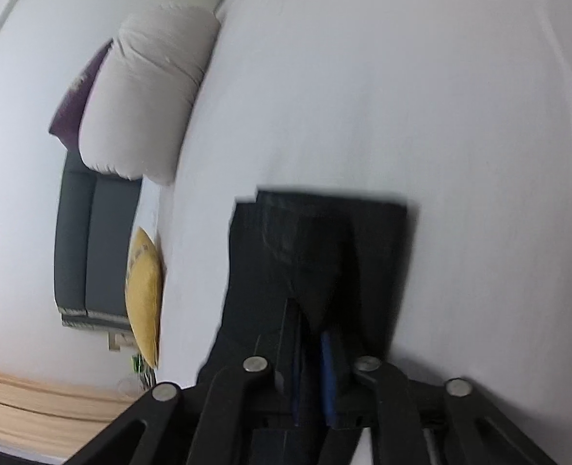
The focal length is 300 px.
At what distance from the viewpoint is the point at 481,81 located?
0.098 m

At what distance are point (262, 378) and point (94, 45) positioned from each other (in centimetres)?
230.2

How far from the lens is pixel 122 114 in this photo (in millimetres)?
722

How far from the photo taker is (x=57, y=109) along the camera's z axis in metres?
0.767

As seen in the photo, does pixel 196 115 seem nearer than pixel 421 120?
No

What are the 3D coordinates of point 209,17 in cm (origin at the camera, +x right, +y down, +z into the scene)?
(-25.9, -68.8, 77.5)

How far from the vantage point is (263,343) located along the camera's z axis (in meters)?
0.099

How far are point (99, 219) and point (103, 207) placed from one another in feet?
0.241

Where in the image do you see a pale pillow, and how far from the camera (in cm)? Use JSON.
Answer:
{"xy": [149, 95], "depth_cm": 72.3}

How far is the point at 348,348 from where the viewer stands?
9.3 cm

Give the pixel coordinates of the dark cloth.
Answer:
(319, 241)

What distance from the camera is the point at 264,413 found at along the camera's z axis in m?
0.069

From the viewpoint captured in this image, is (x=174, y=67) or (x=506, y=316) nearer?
(x=506, y=316)

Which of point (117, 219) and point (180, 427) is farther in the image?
point (117, 219)

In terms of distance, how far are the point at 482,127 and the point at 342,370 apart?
0.104 m

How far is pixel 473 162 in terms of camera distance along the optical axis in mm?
100

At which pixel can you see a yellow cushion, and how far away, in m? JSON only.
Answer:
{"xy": [144, 294], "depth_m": 0.861}

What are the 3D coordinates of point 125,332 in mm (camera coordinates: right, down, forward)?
(-1038, 640, 1685)

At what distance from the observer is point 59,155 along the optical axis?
1.488m
